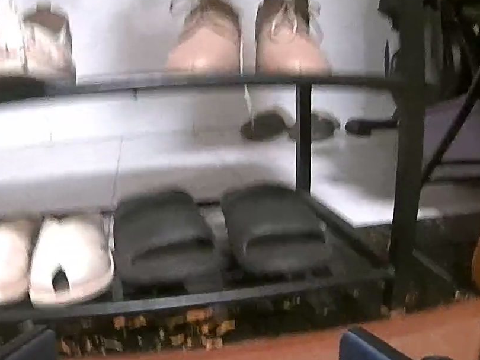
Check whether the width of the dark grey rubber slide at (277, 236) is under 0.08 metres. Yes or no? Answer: no
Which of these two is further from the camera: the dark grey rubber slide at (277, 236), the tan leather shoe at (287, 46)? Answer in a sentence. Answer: Comparing the tan leather shoe at (287, 46) and the dark grey rubber slide at (277, 236), the more distant object is the dark grey rubber slide.
